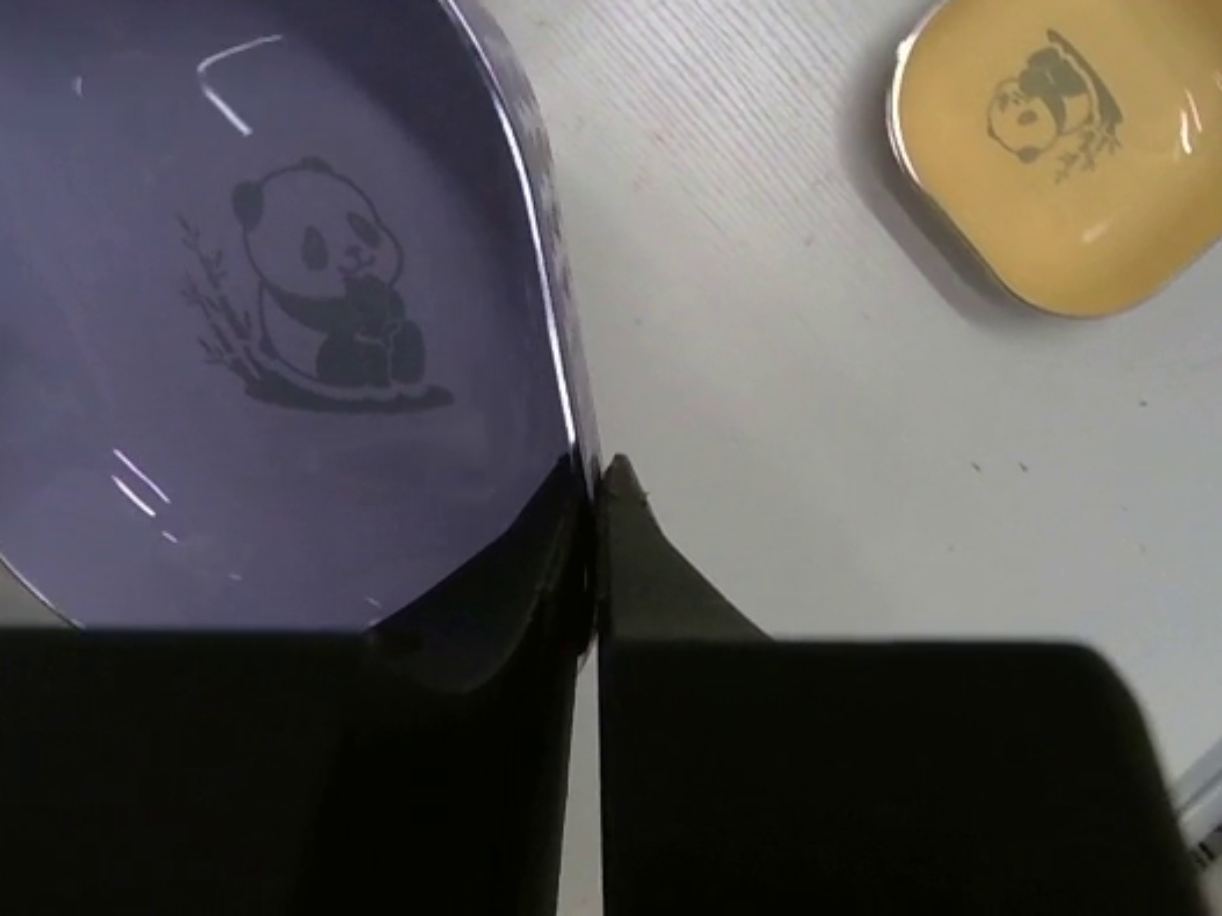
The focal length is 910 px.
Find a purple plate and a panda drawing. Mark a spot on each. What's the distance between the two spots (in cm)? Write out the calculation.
Purple plate: pixel (228, 277), depth ≈ 17.8 cm
Panda drawing: pixel (337, 325), depth ≈ 17.8 cm
Gap across the image ≈ 2.4 cm
Depth gap = 17.8 − 17.8 = 0.0 cm
Distance = √(gap across the image² + depth gap²) = √(2.4² + 0.0²) = 2.4 cm
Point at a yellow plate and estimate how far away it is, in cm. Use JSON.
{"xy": [1100, 98], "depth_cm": 37.8}
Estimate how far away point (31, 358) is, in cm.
18.3
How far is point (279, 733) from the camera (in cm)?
3.1
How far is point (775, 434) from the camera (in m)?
0.401
